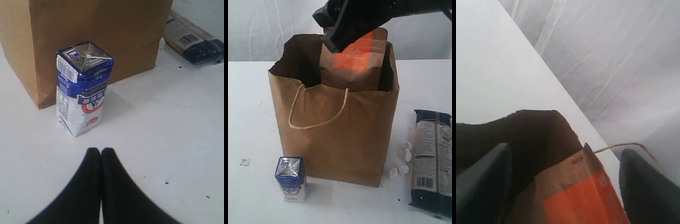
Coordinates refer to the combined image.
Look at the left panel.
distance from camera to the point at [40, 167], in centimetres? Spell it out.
twenty-seven centimetres

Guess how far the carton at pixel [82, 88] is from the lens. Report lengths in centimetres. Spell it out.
twenty-four centimetres

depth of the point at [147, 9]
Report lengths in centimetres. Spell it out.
twenty-nine centimetres

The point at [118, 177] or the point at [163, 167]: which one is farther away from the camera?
the point at [163, 167]

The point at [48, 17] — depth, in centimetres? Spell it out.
twenty-four centimetres

